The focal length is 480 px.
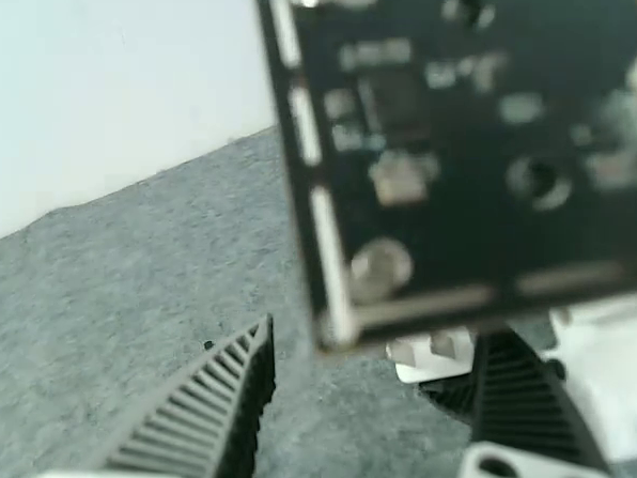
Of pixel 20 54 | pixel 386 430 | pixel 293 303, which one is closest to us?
pixel 386 430

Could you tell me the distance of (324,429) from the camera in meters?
0.259

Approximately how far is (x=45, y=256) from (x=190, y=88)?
20.1cm

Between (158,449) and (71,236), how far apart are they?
417 millimetres

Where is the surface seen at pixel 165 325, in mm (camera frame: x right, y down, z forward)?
(-107, 61, 339)

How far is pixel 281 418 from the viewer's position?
269 millimetres

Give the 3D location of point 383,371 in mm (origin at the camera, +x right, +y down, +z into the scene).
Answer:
(37, 76, 275)

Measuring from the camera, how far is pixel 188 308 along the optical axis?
0.346 metres

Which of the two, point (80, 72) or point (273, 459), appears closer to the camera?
point (273, 459)

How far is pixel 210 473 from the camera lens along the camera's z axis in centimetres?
7.4

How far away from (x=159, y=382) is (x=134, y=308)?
7.5cm

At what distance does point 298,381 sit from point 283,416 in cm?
2.2

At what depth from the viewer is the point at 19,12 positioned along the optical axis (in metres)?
0.375

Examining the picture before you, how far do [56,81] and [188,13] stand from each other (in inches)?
4.99

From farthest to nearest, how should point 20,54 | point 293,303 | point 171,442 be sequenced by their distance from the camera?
point 20,54 > point 293,303 > point 171,442

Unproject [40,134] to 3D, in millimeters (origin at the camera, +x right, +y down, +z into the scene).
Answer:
(-246, -93, 432)

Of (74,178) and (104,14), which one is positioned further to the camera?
(74,178)

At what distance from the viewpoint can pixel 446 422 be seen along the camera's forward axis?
24.6cm

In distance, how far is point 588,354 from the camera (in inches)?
3.54

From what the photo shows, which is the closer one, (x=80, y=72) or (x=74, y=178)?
(x=80, y=72)

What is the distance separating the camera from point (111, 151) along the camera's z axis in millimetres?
465

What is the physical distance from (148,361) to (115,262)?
118 millimetres

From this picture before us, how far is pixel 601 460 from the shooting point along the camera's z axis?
7.2 centimetres
